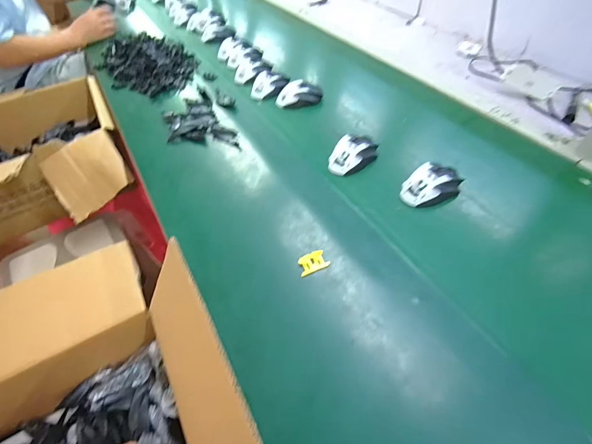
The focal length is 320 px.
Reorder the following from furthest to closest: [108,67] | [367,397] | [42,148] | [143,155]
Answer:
[108,67]
[42,148]
[143,155]
[367,397]

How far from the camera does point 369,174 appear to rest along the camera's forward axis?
24.43 inches

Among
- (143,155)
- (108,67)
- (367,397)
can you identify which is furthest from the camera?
(108,67)

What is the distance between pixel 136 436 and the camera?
551 millimetres

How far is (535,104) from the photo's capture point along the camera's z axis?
0.72 m

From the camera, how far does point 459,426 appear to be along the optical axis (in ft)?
1.25

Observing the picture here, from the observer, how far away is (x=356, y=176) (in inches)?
24.27

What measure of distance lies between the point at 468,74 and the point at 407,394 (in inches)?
30.33

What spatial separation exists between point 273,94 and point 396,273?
55.9 cm

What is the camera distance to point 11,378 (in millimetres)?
523

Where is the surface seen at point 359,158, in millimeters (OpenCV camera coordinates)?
(120, -121, 615)

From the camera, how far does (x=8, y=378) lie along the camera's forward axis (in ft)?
1.71

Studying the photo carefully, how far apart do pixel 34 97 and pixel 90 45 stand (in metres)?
0.28

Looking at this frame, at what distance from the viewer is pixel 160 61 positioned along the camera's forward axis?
93.6 cm

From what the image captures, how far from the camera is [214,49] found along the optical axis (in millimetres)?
1057

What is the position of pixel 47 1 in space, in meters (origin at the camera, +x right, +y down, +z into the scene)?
(-1.001, -0.891, 1.294)

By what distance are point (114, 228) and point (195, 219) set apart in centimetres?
46.3

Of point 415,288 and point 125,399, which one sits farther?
point 125,399

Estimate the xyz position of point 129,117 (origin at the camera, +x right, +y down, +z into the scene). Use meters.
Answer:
(-0.421, -0.264, 0.814)

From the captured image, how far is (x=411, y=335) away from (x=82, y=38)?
1.37m

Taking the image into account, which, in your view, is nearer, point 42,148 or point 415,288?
point 415,288

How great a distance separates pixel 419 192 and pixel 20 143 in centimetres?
122.5

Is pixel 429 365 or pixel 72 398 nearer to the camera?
pixel 429 365
